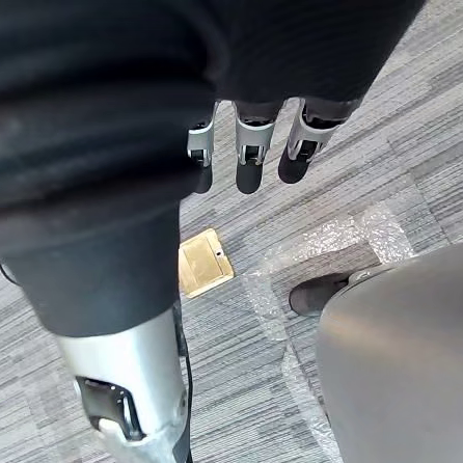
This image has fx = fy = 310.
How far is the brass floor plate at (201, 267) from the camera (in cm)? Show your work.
Physical size: about 11.3 cm
Edges: (188, 240), (212, 288)
Size in the image = sqrt((212 - 188)^2 + (288 - 240)^2) = 54 px
Distance = focal length * physical size / size in the image = 310 * 11.3 / 54 = 64.9 cm
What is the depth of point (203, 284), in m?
0.649
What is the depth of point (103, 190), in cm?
4.8
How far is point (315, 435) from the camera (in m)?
0.582
